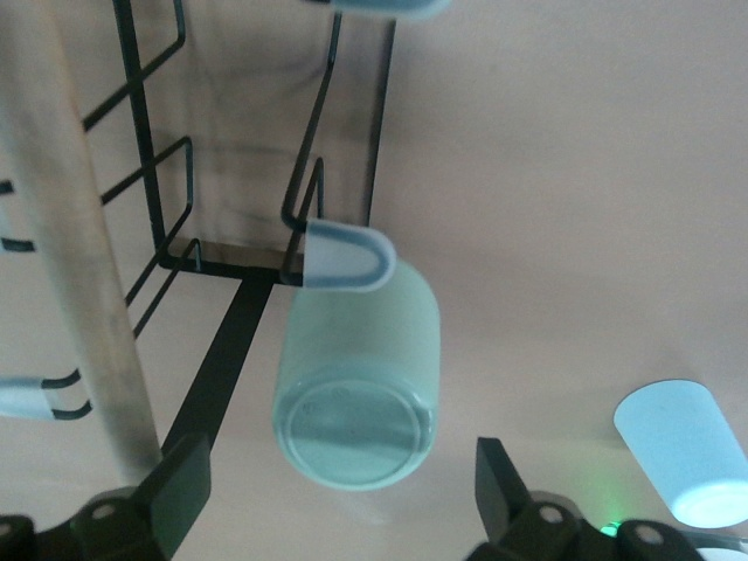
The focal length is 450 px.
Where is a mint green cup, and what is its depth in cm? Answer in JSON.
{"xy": [357, 386], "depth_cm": 17.0}
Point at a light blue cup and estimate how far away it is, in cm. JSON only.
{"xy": [685, 450], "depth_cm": 31.5}
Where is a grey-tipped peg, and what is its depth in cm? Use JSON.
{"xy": [345, 256], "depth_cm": 12.1}
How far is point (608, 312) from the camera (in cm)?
31.6
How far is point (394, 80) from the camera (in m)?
0.234
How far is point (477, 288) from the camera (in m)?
0.308
